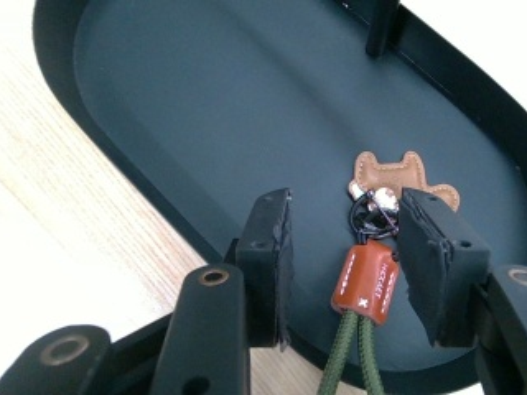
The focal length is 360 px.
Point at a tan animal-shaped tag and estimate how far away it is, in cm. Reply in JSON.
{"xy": [394, 176], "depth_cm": 18.9}
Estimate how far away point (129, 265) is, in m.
0.183
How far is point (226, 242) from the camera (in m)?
0.185
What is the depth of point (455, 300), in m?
0.076
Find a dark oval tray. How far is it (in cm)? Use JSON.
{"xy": [229, 94], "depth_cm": 20.0}
